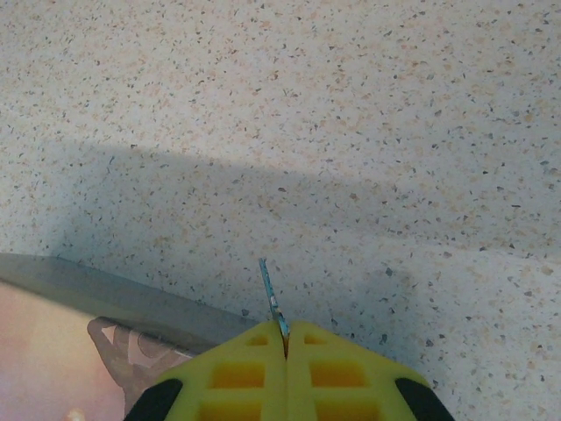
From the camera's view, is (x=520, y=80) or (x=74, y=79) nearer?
(x=520, y=80)

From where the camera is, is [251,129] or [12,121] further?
[12,121]

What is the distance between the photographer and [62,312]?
0.113 meters

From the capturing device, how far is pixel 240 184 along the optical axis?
201 millimetres

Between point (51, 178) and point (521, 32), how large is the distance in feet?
0.997

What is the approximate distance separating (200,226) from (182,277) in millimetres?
31

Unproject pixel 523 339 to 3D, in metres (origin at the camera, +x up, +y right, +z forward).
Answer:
(-0.055, 0.105, 0.148)

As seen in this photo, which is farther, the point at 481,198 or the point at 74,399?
the point at 481,198

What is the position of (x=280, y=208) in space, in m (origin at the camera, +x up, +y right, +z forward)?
(0.003, 0.000, 0.191)

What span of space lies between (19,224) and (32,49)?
147 millimetres

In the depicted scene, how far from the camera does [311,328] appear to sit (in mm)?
86

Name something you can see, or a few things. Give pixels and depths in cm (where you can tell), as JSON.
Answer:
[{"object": "tin", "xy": [53, 351], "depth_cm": 10.9}, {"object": "key", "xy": [273, 296]}]

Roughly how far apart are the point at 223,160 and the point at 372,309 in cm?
11.9

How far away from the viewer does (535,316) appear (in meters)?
0.148

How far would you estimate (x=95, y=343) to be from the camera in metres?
0.107

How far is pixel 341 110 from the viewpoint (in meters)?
0.193

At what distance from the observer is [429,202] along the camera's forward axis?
17.0 cm

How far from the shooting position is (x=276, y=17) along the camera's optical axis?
0.217m
